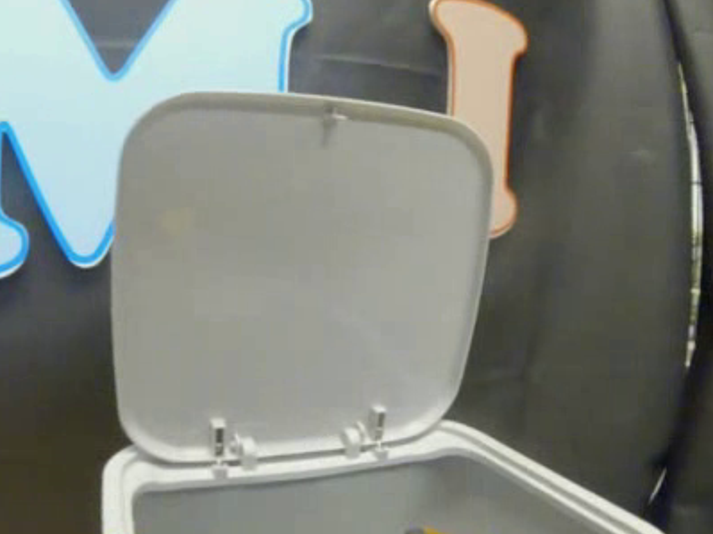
Q: Depth reading at the surface at [163, 145], in cm?
A: 25.5
Q: Find the depth of the surface at [285, 438]. Answer in cm.
A: 31.1
Q: The surface at [140, 200]: less than 13 centimetres from camera?
A: No
